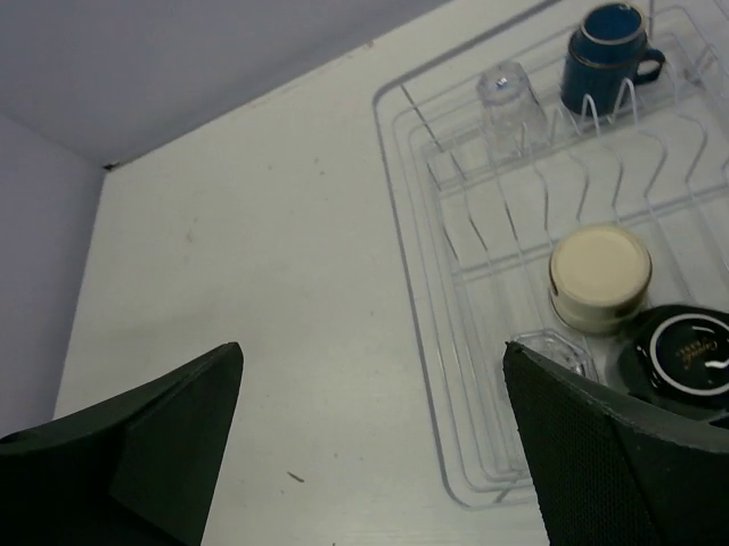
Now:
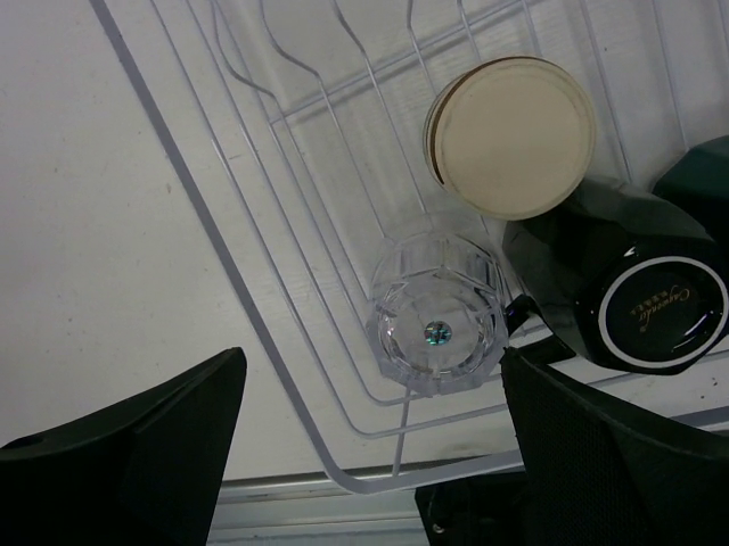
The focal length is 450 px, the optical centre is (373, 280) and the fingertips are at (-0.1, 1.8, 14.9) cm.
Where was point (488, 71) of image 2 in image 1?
[583, 231]
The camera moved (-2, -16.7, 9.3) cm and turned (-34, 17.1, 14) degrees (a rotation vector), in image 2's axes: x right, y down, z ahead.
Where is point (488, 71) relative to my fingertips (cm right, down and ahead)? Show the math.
In image 1: (583, 231)
Lens distortion: small
Without the rotation = (583, 231) rotated by (34, -17.1, -14) degrees = (414, -127)
Shift in y = -127 − 71 = -198 px
Pixels from centre = -127 − 280 = -407 px
Depth = (focal length × move down − pixels from centre × move ahead) ÷ shift = (450 × (-16.7) − (-407) × 9.3) ÷ (-198) = (-7515 − (-3785.1)) ÷ (-198) = -3729.9 ÷ (-198) = 18.8 cm
Right of the camera = (x − centre x) × depth ÷ focal length = (488 − 373) × 18.8 ÷ 450 = 4.8 cm
Down from the camera = (y − centre y) × depth ÷ focal length = (71 − 280) × 18.8 ÷ 450 = -8.7 cm
Offset = (right, down, depth) − fingertips = (4.8, -8.7, 18.8) − (-0.1, 1.8, 14.9) = (4.9, -10.5, 3.9) cm
Between the fingers? no
